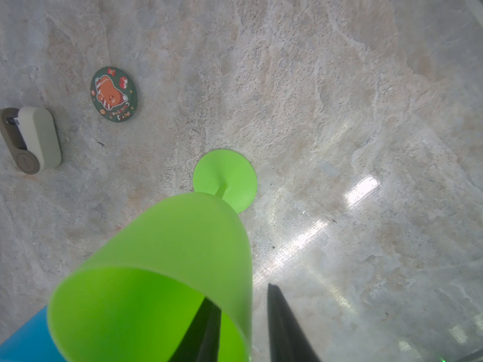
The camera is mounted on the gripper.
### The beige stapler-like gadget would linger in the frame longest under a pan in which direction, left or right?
Left

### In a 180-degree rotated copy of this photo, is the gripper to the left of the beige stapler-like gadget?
Yes

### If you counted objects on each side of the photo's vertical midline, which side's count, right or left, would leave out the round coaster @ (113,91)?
Right

